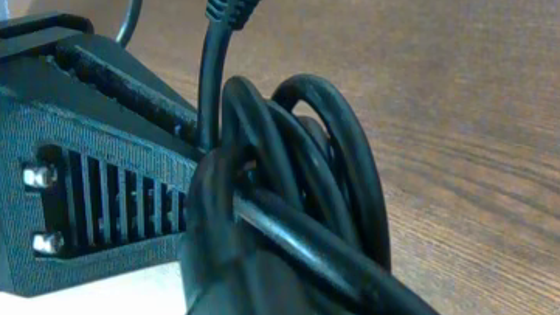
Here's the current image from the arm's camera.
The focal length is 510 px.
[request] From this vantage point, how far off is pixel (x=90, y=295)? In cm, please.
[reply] 45 cm
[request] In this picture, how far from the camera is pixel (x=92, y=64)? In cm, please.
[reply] 15 cm
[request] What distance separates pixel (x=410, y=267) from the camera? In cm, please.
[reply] 26 cm
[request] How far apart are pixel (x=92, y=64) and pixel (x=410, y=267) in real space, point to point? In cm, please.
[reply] 19 cm
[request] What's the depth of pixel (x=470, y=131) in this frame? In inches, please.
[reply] 11 in
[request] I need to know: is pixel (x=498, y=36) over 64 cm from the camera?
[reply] Nope
